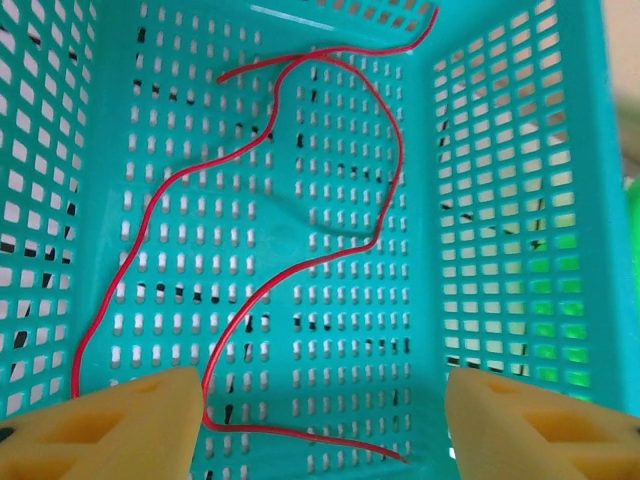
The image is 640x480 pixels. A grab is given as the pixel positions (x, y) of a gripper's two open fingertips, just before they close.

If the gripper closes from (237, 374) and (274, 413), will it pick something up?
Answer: No

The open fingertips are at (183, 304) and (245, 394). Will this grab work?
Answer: Yes

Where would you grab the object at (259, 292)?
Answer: [[213, 298], [255, 333]]

